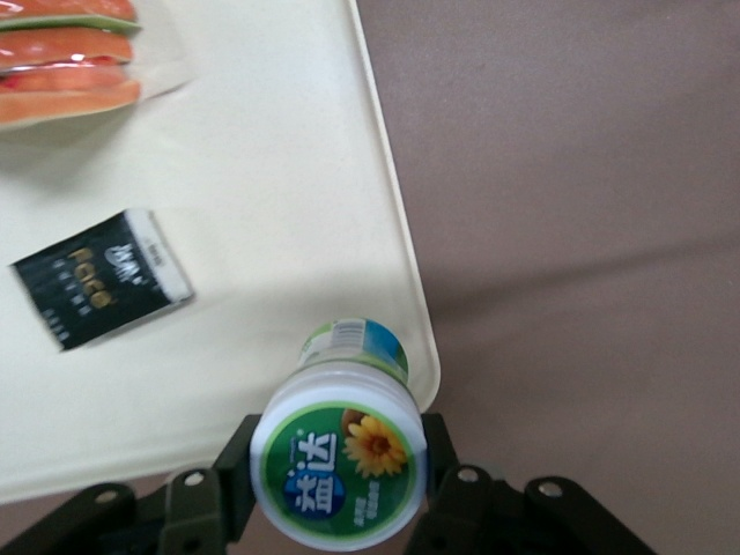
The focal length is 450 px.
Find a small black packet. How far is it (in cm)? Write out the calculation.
Pixel: (102, 279)
Opposite edges: (38, 311), (168, 249)
Size in pixels = √((168 - 38)² + (311 - 249)²) = 144 px
True size ≈ 7.3 cm
Depth = focal length · true size / size in pixels = 450 · 7.3 / 144 = 22.8 cm
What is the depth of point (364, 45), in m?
0.224
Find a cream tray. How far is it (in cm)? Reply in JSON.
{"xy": [279, 172], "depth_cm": 23.9}
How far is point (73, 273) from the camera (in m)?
0.227
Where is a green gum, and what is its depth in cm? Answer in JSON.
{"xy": [340, 460], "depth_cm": 13.0}
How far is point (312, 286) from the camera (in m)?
0.250
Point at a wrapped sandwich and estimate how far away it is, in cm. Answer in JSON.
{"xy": [72, 54], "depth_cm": 19.8}
